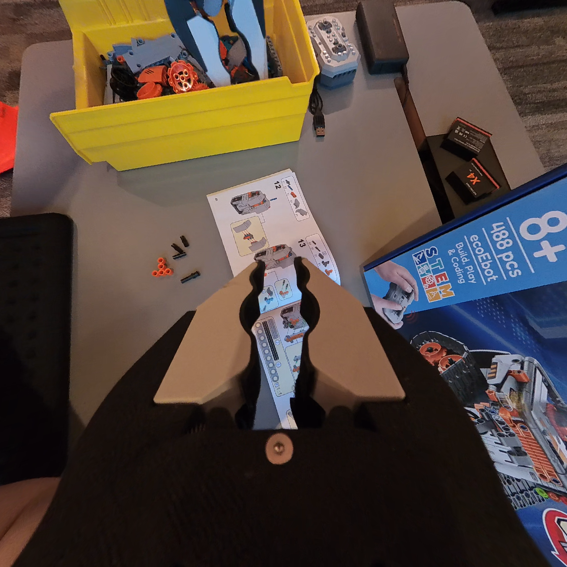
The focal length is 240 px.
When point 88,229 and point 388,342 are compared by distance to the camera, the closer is point 388,342.
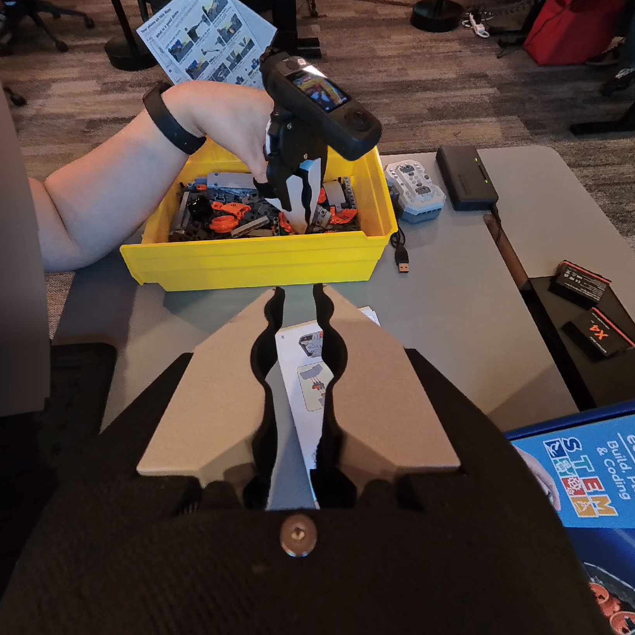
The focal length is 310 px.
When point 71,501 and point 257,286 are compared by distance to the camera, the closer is point 71,501.
